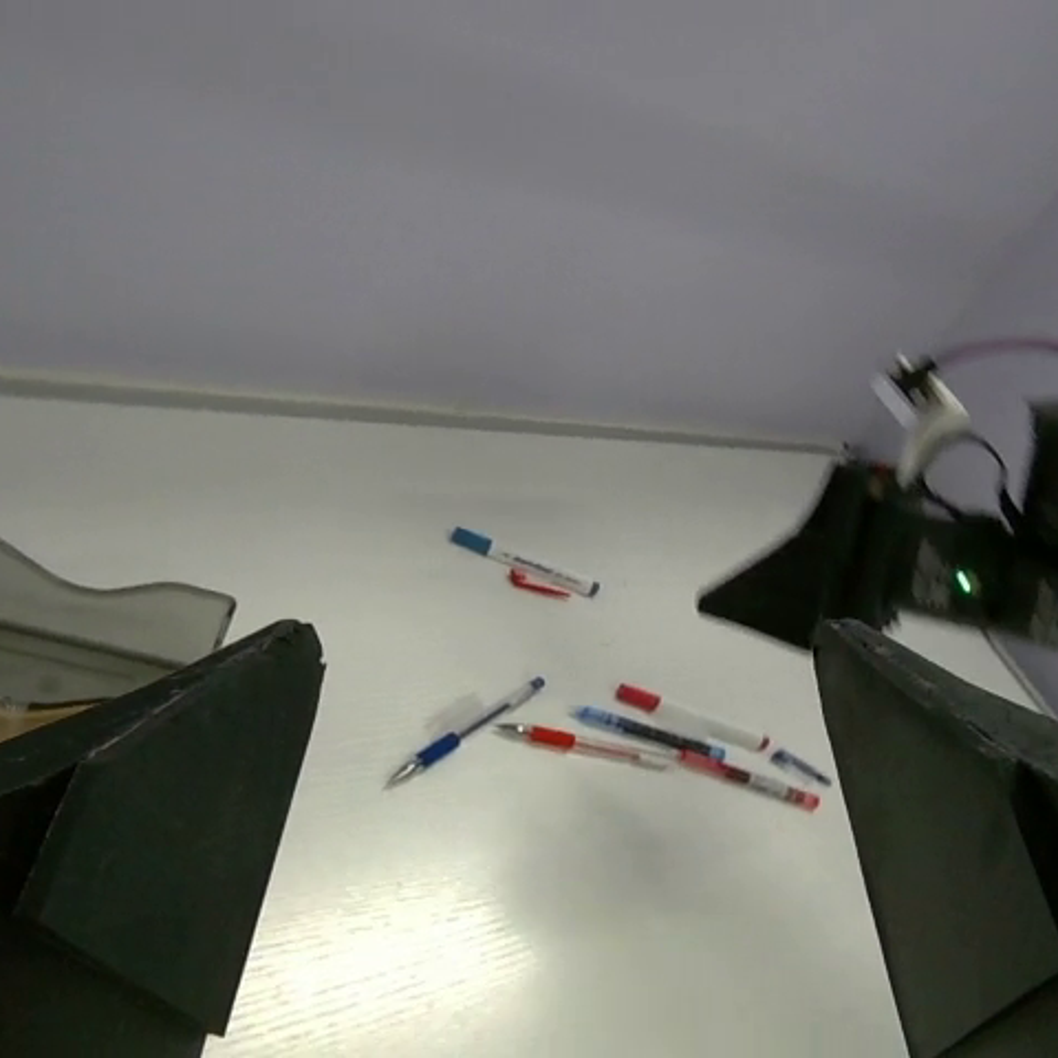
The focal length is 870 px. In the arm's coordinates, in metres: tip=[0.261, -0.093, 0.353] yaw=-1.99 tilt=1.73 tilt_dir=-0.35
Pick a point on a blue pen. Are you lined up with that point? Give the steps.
Blue pen: pixel (448, 743)
Spot straight below the gripper: below the picture
Error right in the picture ≈ 0.052 m
Error up in the picture ≈ 0.215 m
Picture right, in the arm's axes = (cos(yaw), sin(yaw)) = (cos(-1.99), sin(-1.99)) = (-0.407, -0.913)
Picture up, in the arm's axes = (-sin(yaw), cos(yaw)) = (0.913, -0.407)
Move = error right · picture right + error up · picture up = 0.052 · (-0.407, -0.913) + 0.215 · (0.913, -0.407) = (0.175, -0.135) m
Goal = tip + move = (0.261, -0.093) + (0.175, -0.135) = (0.436, -0.228) m
Length of the move = √(0.175² + (-0.135)²) = 0.221 m
Lined up (within 0.02 m)? 0.221 ≥ 0.02, so no
